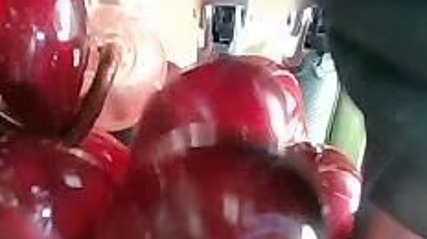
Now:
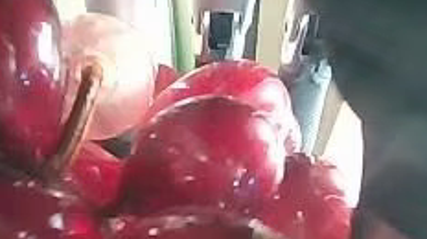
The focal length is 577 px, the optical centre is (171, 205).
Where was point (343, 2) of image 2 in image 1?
on the gripper
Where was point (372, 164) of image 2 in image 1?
on the gripper
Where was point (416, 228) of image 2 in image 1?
on the gripper
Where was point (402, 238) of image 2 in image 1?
on the gripper
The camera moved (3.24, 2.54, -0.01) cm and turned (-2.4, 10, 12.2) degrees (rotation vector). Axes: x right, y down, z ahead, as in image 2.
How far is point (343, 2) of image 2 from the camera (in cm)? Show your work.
Same point in image 1: it moves with the camera, so can't triangulate
Estimated depth ≈ 5.7 cm
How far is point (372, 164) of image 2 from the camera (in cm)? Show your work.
Same point in image 1: it moves with the camera, so can't triangulate
Estimated depth ≈ 7.0 cm
